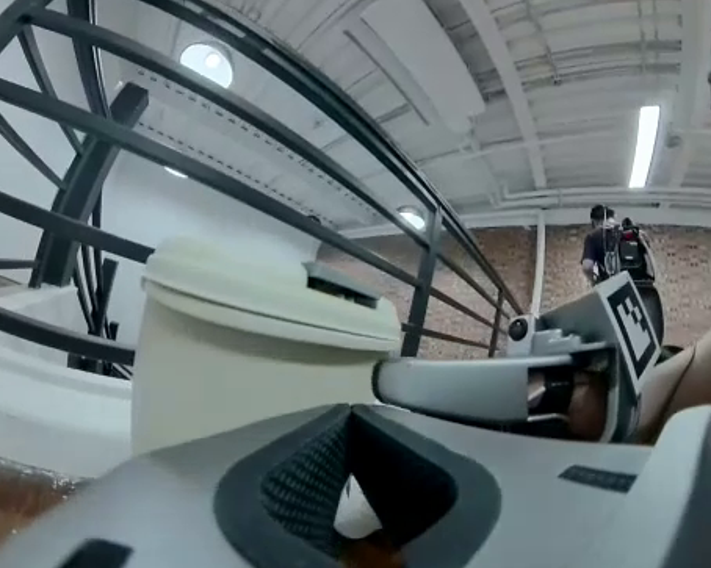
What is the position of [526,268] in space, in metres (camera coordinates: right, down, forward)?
(3.115, -0.291, 3.765)

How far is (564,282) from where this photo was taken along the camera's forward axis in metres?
3.25

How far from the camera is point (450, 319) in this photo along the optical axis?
14.987 feet

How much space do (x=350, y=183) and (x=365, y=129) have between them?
0.740ft

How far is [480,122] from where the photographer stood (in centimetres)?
282.8

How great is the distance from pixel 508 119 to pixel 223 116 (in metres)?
4.88

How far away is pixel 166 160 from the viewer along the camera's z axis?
1.234ft

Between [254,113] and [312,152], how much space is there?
0.19m

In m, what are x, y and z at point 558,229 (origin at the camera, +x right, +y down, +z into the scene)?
(3.685, -1.006, 3.492)

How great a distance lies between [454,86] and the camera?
82.68 inches

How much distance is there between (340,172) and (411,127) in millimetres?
3560

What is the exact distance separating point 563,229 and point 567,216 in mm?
248

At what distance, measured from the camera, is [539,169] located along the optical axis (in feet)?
9.65

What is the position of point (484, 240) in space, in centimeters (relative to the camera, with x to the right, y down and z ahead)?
(263.2, -89.9, 445.1)

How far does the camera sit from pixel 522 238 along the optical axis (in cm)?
395.0

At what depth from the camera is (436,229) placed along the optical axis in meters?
1.13

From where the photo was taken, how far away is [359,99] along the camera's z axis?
9.877 ft
